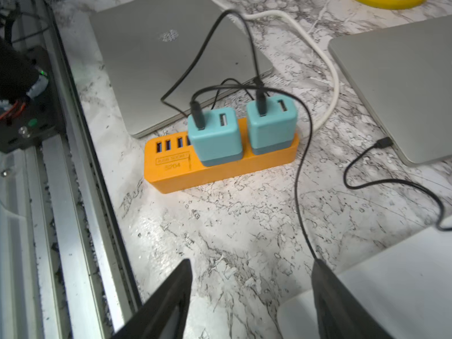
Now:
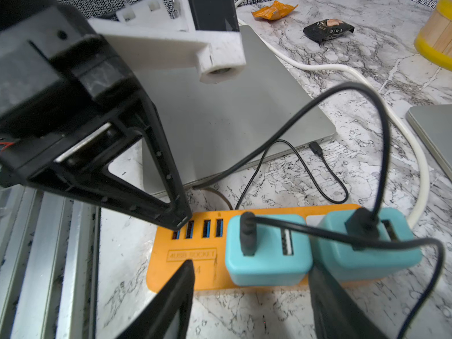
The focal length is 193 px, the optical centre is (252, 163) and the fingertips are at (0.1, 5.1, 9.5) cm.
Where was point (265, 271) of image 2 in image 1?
[211, 135]
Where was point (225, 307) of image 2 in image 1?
[202, 191]
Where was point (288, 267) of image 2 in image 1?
[224, 131]
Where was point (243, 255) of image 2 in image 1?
[198, 130]
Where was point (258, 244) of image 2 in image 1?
[206, 122]
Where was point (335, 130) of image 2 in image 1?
[273, 65]
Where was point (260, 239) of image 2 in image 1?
[207, 120]
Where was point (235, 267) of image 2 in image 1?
[194, 136]
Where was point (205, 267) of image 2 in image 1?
[182, 163]
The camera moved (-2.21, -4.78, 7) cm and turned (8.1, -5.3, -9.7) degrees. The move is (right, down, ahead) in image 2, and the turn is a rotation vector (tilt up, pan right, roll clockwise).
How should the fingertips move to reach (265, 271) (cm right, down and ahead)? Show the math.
In image 1: (211, 135)
Lens distortion: small, but non-square pixels can throw off triangulation
Depth by eye ≈ 8.7 cm
Right of the camera ≈ 0.6 cm
Down from the camera ≈ 4.6 cm
Offset = (right, down, depth) − fingertips = (0.6, 4.6, 8.7) − (0.1, 5.1, 9.5) = (0.5, -0.5, -0.8) cm
Between the fingers? yes
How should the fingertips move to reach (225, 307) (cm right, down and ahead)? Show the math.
In image 1: (202, 191)
Lens distortion: small
Corrected for the turn = (202, 191) rotated by (-8.1, 5.3, 9.7) degrees = (213, 211)
Parallax in y = 211 − 307 = -96 px
Pixels from centre = 211 − 163 = 48 px
Depth = (focal length × move down − pixels from centre × move ahead) / parallax = (193 × (-4.78) − 48 × 7) / (-96) = (-922.54 − 336) / (-96) = -1258.54 / (-96) = 13.1 cm
Right of the camera ≈ -1.9 cm
Down from the camera ≈ 9.1 cm
Offset = (right, down, depth) − fingertips = (-1.9, 9.1, 13.1) − (0.1, 5.1, 9.5) = (-2.0, 4.0, 3.6) cm
Between the fingers? no
